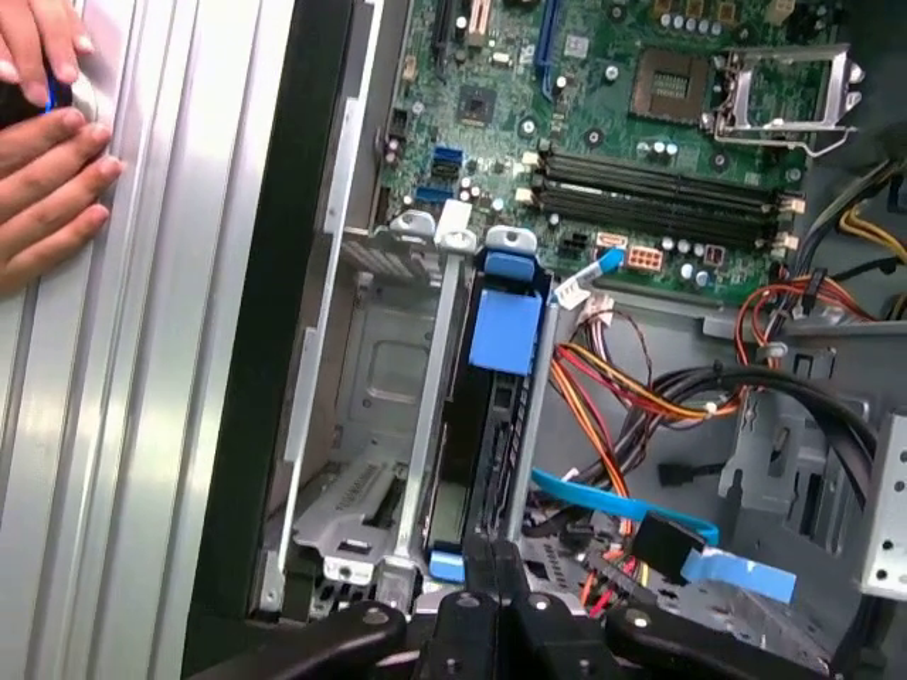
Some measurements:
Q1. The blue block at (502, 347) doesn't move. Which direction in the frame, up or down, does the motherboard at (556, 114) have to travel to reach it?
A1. Down

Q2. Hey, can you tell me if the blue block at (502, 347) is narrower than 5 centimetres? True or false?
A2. True

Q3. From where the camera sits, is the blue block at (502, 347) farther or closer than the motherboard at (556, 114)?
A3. Closer

